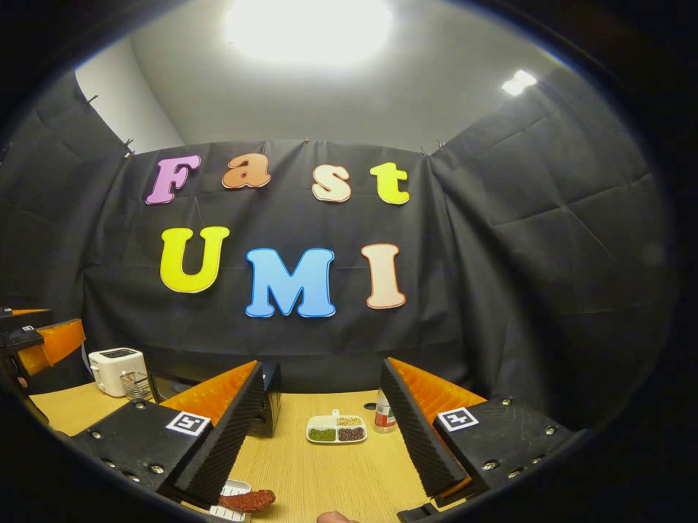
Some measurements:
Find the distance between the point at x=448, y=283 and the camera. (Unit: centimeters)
It's roughly 93.4cm from the lens.
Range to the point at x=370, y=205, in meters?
Somewhere near 1.016m.
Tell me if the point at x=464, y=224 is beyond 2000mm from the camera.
No.
